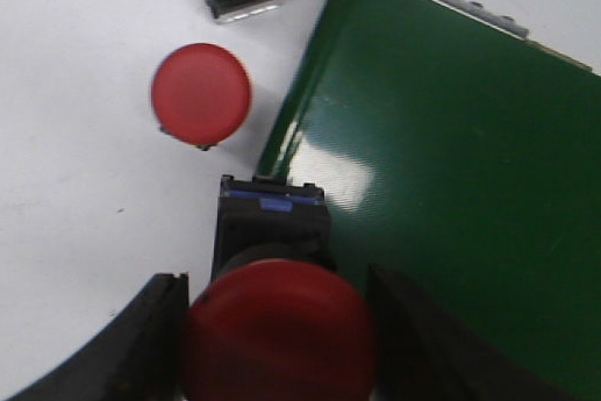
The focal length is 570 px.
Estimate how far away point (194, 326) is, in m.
0.109
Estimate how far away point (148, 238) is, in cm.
29.3
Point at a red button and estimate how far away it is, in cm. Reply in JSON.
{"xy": [200, 87], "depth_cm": 21.4}
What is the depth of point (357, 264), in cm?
23.3
